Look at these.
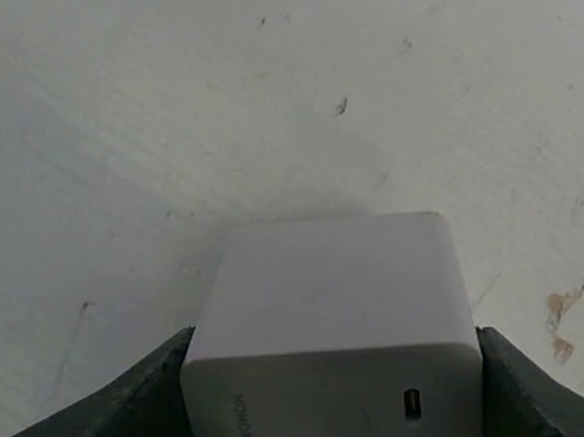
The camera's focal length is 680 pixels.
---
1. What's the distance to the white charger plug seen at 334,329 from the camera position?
12.2 centimeters
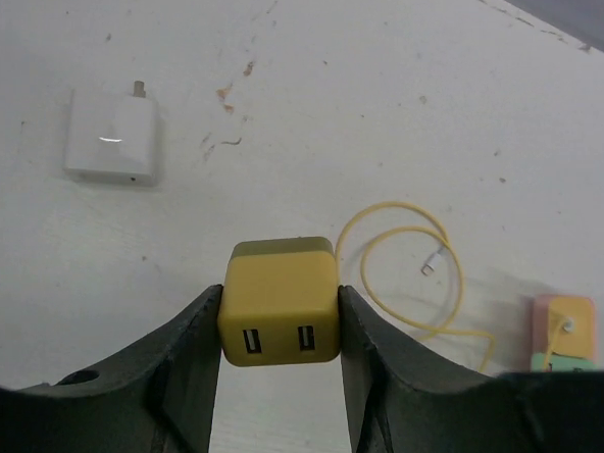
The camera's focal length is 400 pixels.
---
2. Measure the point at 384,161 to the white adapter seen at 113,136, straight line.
21.3 centimeters
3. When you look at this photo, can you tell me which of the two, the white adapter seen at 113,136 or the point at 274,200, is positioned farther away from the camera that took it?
the point at 274,200
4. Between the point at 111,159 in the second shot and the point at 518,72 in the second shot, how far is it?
40.1 centimeters
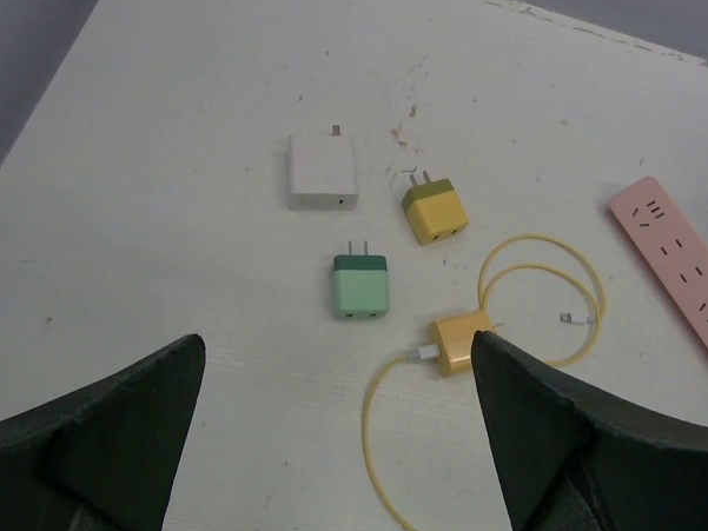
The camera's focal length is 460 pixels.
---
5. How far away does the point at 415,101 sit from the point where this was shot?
44.3 centimeters
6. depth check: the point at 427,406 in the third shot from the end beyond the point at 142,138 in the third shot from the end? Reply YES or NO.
NO
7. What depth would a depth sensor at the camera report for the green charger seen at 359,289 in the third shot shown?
33.8 centimeters
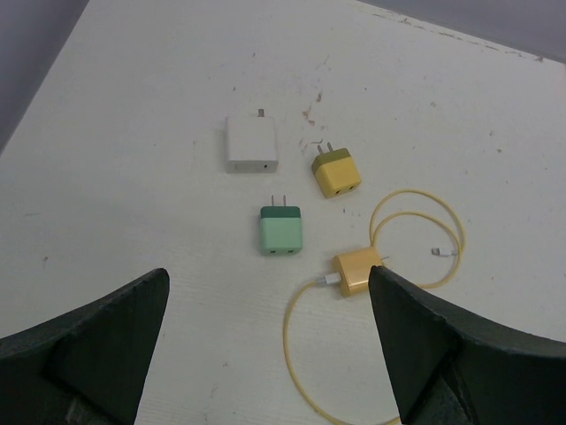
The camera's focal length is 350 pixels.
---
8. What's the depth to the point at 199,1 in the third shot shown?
44.7 centimeters
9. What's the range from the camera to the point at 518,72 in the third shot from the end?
41.2 centimeters
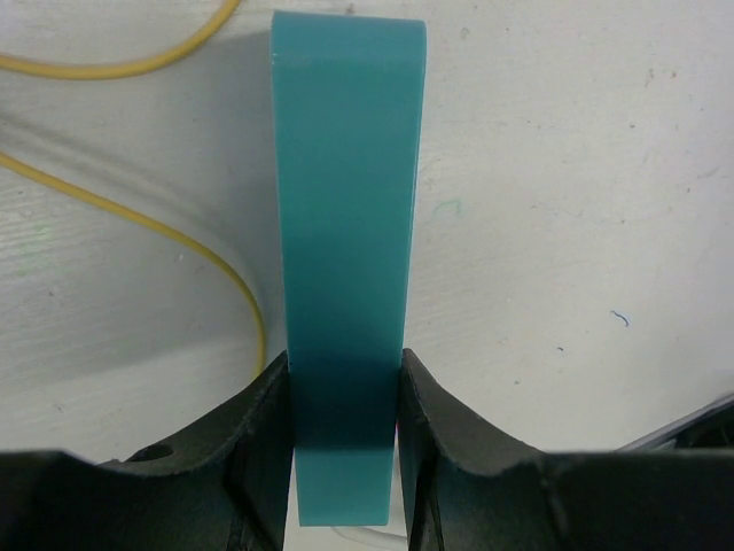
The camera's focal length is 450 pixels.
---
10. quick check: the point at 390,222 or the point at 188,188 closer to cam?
the point at 390,222
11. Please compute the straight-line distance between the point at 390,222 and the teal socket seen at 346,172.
1.5 centimeters
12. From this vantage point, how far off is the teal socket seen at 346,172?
10.0 centimeters
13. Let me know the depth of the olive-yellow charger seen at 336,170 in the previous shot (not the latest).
37.4 centimeters
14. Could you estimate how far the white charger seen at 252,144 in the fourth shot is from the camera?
36.6 centimeters
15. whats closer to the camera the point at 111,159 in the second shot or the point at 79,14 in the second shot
the point at 111,159 in the second shot
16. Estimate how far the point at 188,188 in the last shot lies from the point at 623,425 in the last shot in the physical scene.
33.5 centimeters
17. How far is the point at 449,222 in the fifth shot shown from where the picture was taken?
18.4 centimeters
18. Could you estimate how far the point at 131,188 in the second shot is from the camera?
28.5 centimeters
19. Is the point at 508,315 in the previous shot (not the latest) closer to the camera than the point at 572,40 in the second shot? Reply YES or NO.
YES
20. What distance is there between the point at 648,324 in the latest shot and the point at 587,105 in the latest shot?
16.1 centimeters
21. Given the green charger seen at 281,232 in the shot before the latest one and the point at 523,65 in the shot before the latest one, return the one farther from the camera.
the point at 523,65 in the shot before the latest one
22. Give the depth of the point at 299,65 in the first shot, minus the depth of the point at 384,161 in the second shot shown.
-14.5 centimeters
